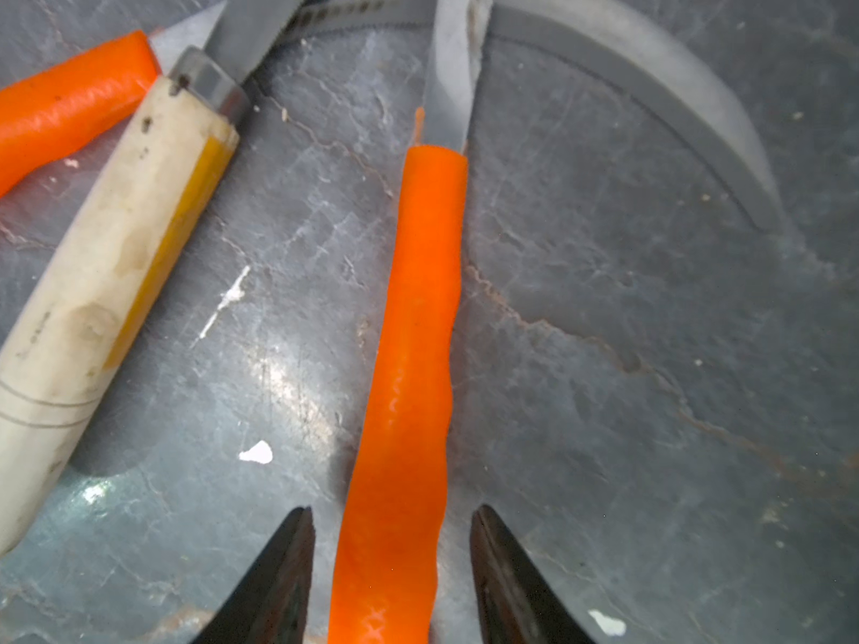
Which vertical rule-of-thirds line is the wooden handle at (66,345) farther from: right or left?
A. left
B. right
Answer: B. right
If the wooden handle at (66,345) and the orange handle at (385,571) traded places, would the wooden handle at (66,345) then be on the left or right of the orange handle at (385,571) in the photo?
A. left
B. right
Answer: B. right
